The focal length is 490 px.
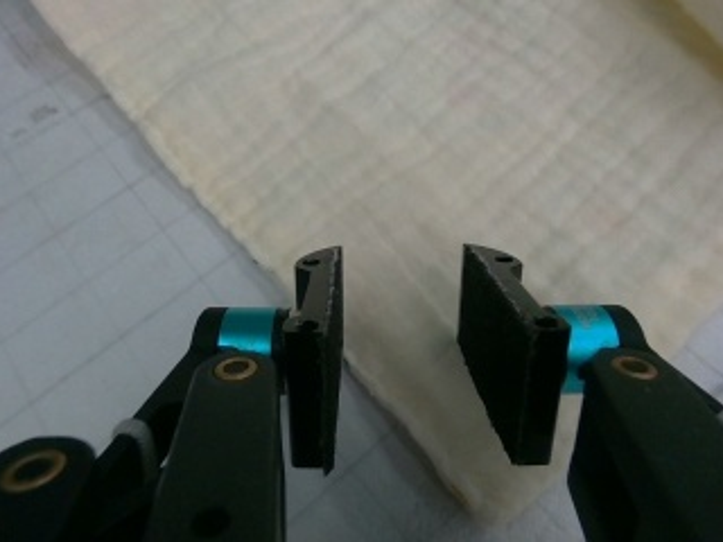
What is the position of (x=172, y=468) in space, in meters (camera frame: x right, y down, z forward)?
(-0.020, 0.021, 0.051)

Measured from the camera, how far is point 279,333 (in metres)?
0.08

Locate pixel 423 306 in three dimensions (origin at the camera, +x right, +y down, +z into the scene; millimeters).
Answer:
(14, 8, 116)

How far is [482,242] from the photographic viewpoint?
0.12m

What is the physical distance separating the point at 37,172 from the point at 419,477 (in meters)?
0.14

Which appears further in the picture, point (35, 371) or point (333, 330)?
point (35, 371)

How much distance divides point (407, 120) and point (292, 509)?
4.12 inches

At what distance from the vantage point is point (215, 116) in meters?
0.15

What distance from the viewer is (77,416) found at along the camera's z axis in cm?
10.8

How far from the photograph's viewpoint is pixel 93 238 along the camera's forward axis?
129 mm

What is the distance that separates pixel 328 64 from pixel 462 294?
0.317 feet

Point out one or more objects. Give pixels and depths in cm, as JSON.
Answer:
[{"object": "cloth", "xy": [507, 145], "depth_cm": 13.6}]

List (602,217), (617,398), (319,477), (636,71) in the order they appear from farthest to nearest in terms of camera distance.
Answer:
1. (636,71)
2. (602,217)
3. (319,477)
4. (617,398)

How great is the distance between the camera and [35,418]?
10.8 centimetres

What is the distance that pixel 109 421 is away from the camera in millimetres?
107

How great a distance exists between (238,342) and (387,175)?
0.236 ft

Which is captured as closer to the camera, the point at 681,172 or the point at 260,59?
the point at 681,172

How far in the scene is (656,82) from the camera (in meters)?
0.14
